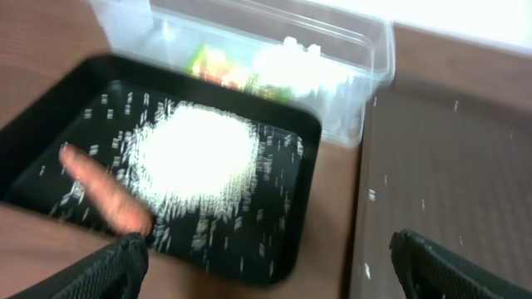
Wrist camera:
gripper centering move for the wrapper at x=218, y=66 = left: 5.5 centimetres and up: 2.3 centimetres
the carrot stick at x=104, y=195 offset from fingertips along pointing direction = 11.4 centimetres
distance from fingertips to the black tray at x=50, y=124 = 28.3 centimetres
side shift to align with the carrot stick at x=104, y=195 = left: 13.7 centimetres
